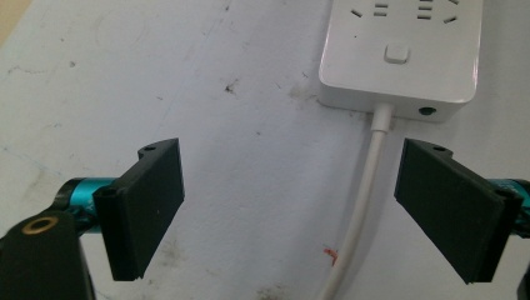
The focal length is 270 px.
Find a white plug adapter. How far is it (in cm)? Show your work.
Location: (400, 58)
Endpoints: (321, 60), (478, 60)
Span in the image = 478 − 321 = 157 px
Physical span ≈ 8.6 cm
Distance = focal length × physical span / span in the image = 270 × 8.6 / 157 = 14.8 cm
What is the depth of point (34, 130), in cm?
23.2
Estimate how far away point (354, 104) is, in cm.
17.4
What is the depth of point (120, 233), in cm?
6.9
